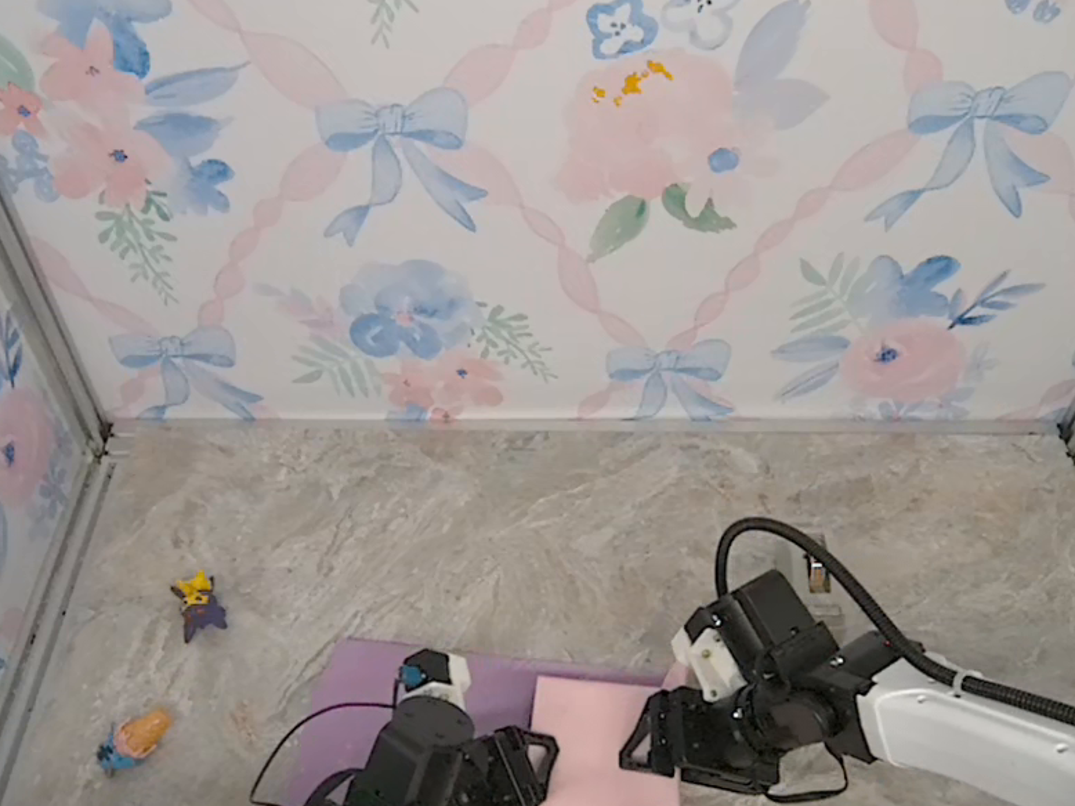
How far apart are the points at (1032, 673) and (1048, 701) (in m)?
0.53
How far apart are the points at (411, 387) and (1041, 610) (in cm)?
74.4
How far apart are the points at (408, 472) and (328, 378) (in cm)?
15.5
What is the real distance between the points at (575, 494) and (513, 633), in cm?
20.6
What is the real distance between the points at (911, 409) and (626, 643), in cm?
51.4
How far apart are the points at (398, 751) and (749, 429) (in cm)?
73.3
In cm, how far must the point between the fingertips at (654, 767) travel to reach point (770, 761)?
14.8
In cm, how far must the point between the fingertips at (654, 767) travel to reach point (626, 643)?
18.1
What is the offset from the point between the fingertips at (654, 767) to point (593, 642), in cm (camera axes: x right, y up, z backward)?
-4.4, 9.5, -15.2
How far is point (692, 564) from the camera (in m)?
1.12
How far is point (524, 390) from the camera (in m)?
1.25
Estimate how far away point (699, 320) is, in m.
1.18
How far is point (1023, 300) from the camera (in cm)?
115.5
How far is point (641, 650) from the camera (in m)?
1.05
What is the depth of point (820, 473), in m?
1.22
